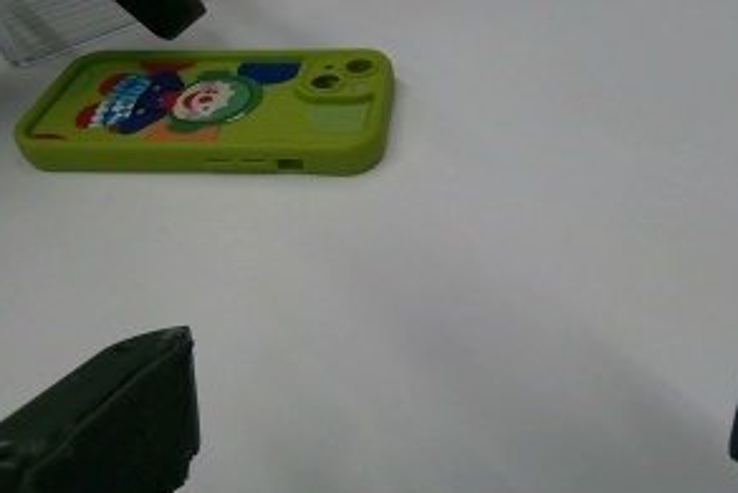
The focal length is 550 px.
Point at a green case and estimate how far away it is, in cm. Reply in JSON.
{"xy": [142, 109], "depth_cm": 23.4}
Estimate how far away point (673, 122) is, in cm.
23.1
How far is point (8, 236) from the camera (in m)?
0.206
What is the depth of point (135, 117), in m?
0.230
